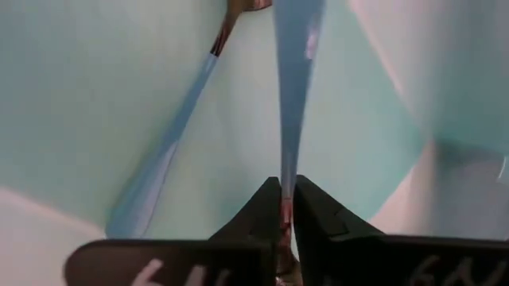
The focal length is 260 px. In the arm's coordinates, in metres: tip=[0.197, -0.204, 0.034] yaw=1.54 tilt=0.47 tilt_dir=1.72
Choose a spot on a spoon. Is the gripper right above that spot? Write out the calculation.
Spoon: at (128, 223)
Where the gripper would land: (247, 163)
Error right in the image ≈ -0.061 m
Error up in the image ≈ -0.021 m
Image right, in the arm's axes = (cos(yaw), sin(yaw)) = (cos(1.54), sin(1.54)) = (0.031, 1.000)
Image up, in the arm's axes = (-sin(yaw), cos(yaw)) = (-1.000, 0.031)
Move = error right · image right + error up · image up = -0.061 · (0.031, 1.000) + (-0.021) · (-1.000, 0.031) = (0.019, -0.062) m
Target = tip + move = (0.197, -0.204) + (0.019, -0.062) = (0.216, -0.266) m
Distance to move = √(0.019² + (-0.062)²) = 0.065 m
Lined up (within 0.02 m)? 0.065 ≥ 0.02, so no
